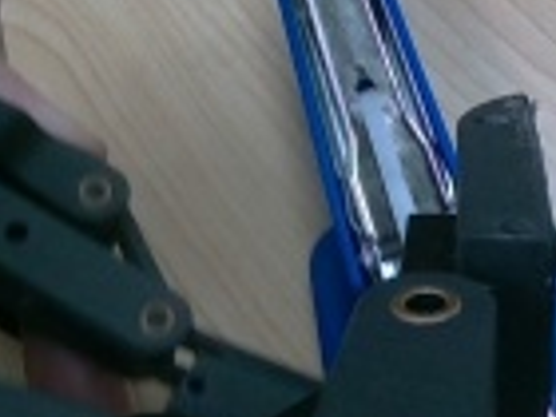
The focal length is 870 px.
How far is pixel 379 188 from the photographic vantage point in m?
0.162

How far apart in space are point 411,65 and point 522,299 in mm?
107

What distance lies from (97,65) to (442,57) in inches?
3.92

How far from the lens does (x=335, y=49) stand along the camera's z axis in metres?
0.182

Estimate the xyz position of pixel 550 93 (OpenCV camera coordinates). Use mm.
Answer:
(65, -27, 199)

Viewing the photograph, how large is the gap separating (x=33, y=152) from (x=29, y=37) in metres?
0.145

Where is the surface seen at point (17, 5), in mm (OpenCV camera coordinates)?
(-77, -63, 285)

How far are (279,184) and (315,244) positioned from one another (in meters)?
0.029

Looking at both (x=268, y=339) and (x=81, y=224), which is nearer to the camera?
(x=81, y=224)

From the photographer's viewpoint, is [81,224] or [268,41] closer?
[81,224]

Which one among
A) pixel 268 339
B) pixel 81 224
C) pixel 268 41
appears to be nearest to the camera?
pixel 81 224

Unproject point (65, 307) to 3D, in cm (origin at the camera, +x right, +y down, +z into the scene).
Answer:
(-2.9, 1.3, 13.3)

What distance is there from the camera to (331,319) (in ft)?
0.569

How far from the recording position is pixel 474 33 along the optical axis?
0.217m

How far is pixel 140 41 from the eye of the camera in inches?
10.11

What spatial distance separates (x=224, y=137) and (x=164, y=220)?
0.085ft

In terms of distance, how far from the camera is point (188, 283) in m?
0.205

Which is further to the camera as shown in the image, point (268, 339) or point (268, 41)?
point (268, 41)

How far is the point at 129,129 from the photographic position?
23.8 cm

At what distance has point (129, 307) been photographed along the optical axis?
0.135 metres

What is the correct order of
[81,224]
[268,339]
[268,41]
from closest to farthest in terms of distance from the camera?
[81,224] → [268,339] → [268,41]

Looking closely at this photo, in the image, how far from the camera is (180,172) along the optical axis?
22.4 centimetres

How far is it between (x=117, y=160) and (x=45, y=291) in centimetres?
10.3
